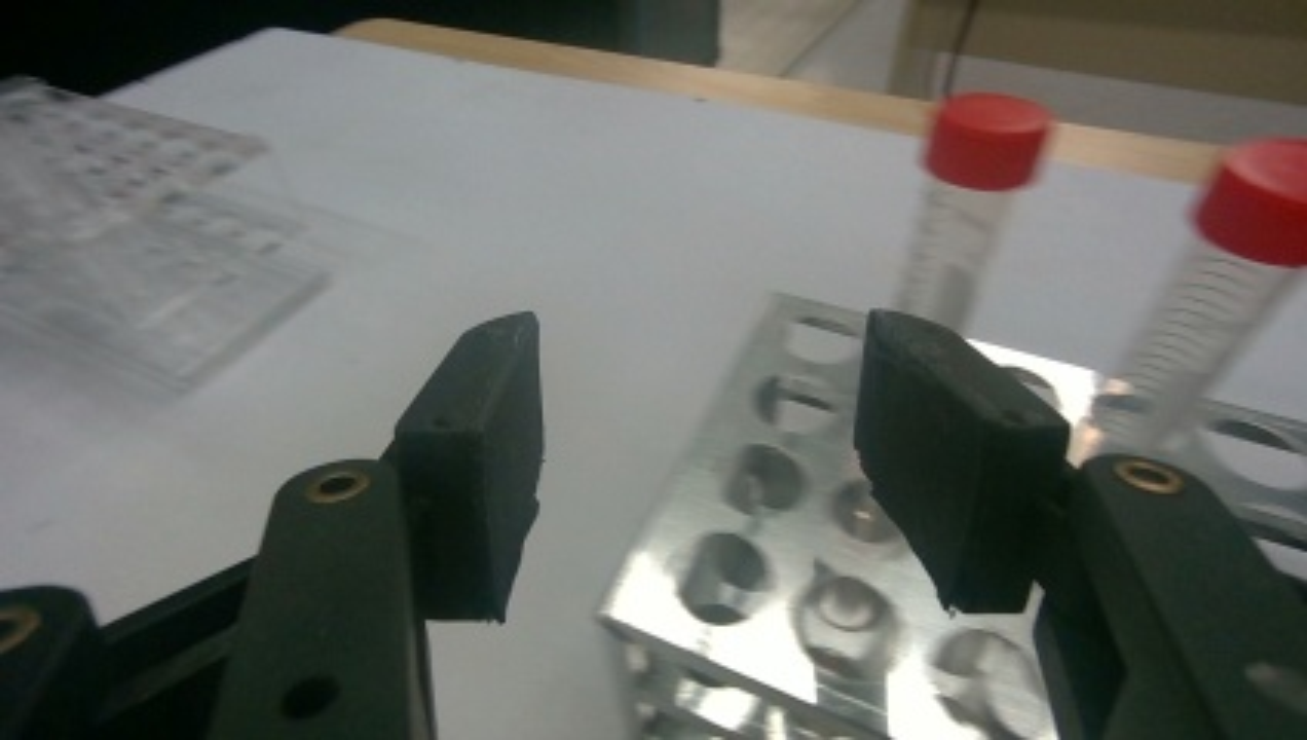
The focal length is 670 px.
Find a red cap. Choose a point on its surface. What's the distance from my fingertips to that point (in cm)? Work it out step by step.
Where the fingertips would meet: pixel (705, 408), depth ≈ 11.2 cm
Red cap: pixel (991, 127), depth ≈ 11.6 cm
Forward = object depth - fingertip depth = 11.6 - 11.2 = 0.4 cm
Right of the fingertips ≈ 5.0 cm
Down from the fingertips ≈ -4.8 cm
Total distance = sqrt(forward^2 + right^2 + down^2) = sqrt(0.4^2 + 5.0^2 + (-4.8)^2) = 6.9 cm
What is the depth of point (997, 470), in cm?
7.4
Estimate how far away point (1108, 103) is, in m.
1.796
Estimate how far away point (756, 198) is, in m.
0.352
